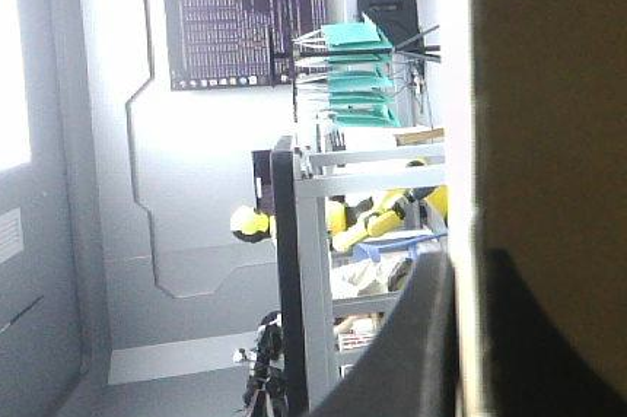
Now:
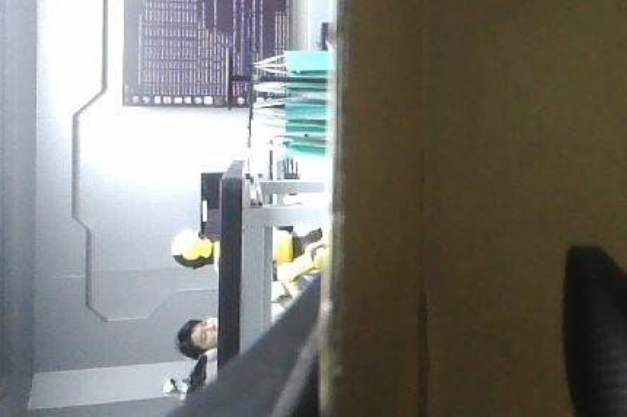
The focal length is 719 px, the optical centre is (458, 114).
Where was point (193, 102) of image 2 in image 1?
[238, 83]
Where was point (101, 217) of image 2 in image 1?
[160, 200]
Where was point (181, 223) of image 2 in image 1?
[237, 200]
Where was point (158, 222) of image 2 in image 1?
[215, 200]
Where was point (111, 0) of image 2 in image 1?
out of view
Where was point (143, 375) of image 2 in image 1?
[214, 347]
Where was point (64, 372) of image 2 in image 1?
[140, 349]
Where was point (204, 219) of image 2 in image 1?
[259, 195]
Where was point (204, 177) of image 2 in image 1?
[255, 154]
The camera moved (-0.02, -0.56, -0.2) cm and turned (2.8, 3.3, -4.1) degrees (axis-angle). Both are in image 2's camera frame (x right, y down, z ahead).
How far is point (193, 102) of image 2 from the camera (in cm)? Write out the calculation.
In image 1: (238, 83)
Lens distortion: small
Without the rotation = (238, 83) rotated by (-2.8, -3.3, 4.1) degrees = (194, 100)
Parallax in y = 100 - 102 = -2 px, too small to triangulate
Estimated depth ≈ 452.3 cm
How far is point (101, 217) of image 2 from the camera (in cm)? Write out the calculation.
In image 1: (160, 200)
Lens distortion: small
Without the rotation = (160, 200) rotated by (-2.8, -3.3, 4.1) degrees = (101, 215)
Parallax in y = 215 - 217 = -2 px, too small to triangulate
Estimated depth ≈ 447.3 cm
